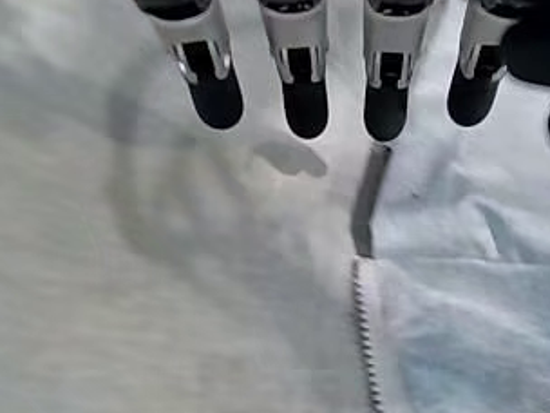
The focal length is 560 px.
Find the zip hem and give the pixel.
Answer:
(377,388)

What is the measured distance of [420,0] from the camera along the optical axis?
0.135 meters

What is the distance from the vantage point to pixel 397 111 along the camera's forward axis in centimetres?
17.3

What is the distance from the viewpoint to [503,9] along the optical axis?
128 mm

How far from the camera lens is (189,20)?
134 millimetres
